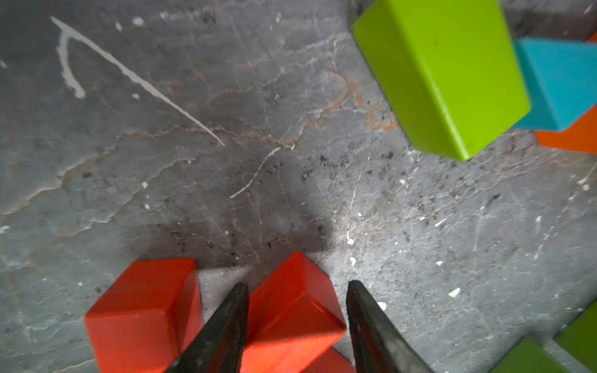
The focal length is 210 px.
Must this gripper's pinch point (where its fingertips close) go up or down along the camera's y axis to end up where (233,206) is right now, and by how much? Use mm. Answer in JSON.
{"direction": "up", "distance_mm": 38}

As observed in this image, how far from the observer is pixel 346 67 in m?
0.090

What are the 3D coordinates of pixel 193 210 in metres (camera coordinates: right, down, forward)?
(-0.049, 0.014, 0.099)

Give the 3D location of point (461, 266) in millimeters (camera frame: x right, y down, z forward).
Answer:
(101, 50, 129)

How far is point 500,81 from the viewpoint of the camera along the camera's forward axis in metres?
0.070

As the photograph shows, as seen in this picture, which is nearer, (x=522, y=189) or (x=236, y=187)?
(x=236, y=187)

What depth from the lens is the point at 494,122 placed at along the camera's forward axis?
0.073 meters

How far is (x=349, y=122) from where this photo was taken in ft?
0.317

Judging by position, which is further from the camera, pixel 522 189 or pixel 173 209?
pixel 522 189

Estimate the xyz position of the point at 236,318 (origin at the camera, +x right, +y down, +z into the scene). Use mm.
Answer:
(-24, 50, 81)

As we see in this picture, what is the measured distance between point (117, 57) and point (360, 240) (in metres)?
0.132

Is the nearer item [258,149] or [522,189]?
[258,149]

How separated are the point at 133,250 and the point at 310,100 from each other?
0.350ft

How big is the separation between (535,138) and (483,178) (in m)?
0.033

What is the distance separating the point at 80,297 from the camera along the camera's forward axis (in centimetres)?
10.4

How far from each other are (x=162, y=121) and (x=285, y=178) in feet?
0.186

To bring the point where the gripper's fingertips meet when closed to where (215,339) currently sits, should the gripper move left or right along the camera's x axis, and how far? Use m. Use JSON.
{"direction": "left", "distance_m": 0.027}

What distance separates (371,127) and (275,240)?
2.77 inches

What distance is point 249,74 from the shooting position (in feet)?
0.283

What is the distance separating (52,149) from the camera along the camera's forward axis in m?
0.085

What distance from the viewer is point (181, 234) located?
0.101m

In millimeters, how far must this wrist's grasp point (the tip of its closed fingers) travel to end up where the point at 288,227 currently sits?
30

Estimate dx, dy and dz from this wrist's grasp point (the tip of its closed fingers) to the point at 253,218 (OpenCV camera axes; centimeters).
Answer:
(-2.2, -3.2, 0.8)

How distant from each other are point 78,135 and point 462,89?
0.145 metres

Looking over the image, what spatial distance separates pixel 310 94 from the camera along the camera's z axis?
91mm
